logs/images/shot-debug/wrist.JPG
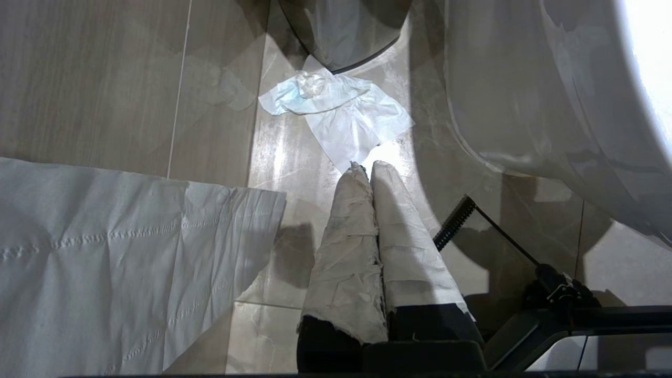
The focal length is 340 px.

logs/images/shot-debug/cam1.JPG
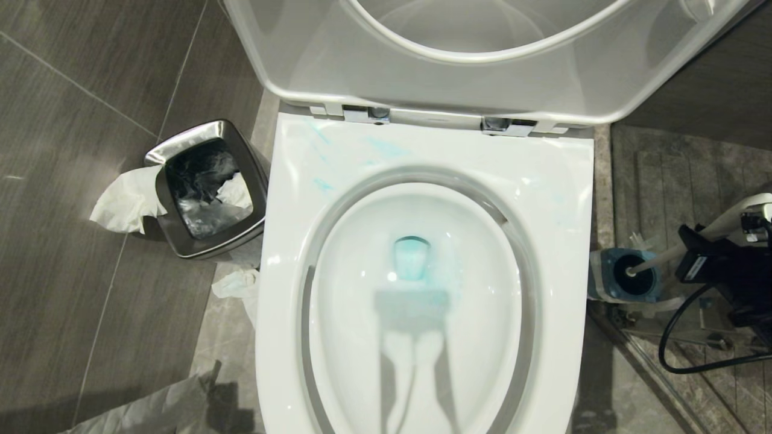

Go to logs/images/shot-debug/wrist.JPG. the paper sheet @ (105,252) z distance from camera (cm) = 13.0
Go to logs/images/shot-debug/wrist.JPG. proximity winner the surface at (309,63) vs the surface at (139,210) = surface at (139,210)
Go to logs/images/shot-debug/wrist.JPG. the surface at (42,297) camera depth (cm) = 10.3
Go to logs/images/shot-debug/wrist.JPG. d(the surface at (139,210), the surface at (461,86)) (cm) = 56.8
